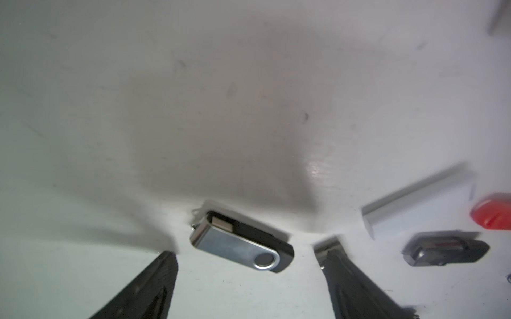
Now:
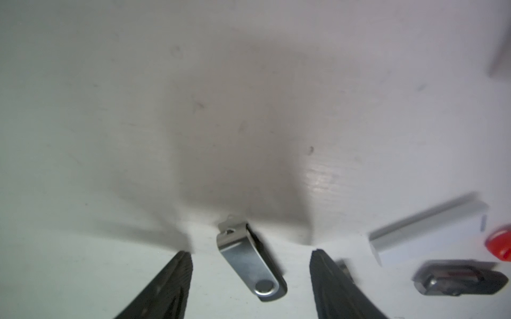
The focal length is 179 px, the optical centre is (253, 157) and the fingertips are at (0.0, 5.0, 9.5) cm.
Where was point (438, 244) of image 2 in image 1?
[428, 215]
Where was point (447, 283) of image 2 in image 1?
[434, 253]
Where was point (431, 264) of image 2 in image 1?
[420, 236]
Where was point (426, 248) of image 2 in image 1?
[416, 221]
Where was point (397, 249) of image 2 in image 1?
[389, 222]
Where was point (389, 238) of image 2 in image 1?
[383, 211]
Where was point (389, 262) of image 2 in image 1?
[382, 235]
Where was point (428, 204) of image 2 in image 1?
[422, 175]
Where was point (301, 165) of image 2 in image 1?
[295, 135]
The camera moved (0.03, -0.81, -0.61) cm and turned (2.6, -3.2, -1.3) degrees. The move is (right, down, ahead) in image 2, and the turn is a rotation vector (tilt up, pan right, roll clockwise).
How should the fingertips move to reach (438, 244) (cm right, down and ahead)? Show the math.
Same point in image 1: (428, 215)
Lens distortion: small
Corrected for the turn = (428, 215) rotated by (-2.6, 3.2, 1.3) degrees = (450, 232)
Shift in x = 450 - 438 = 12 px
Pixels from centre = 450 - 253 = 197 px
Depth = (focal length * move right - pixels from centre * move ahead) / shift = (179 * 0.03 - 197 * (-0.61)) / 12 = (5.37 - (-120.17)) / 12 = 125.54 / 12 = 10.5 cm
Right of the camera: about 10.9 cm
Down from the camera: about 4.7 cm
From the fingertips = (right, down, depth) - fingertips = (10.9, 4.7, 10.5) - (0.0, 5.0, 9.5) = (10.9, -0.3, 1.0) cm
Between the fingers? no
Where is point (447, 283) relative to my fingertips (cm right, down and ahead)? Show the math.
Same point in image 1: (434, 253)
Lens distortion: small
Corrected for the turn = (434, 253) rotated by (-2.6, 3.2, 1.3) degrees = (458, 275)
Shift in x = 458 - 447 = 11 px
Pixels from centre = 458 - 253 = 205 px
Depth = (focal length * move right - pixels from centre * move ahead) / shift = (179 * 0.03 - 205 * (-0.61)) / 11 = (5.37 - (-125.05)) / 11 = 130.42 / 11 = 11.9 cm
Right of the camera: about 12.9 cm
Down from the camera: about 7.9 cm
From the fingertips = (right, down, depth) - fingertips = (12.9, 7.9, 11.9) - (0.0, 5.0, 9.5) = (12.9, 2.9, 2.4) cm
Between the fingers? no
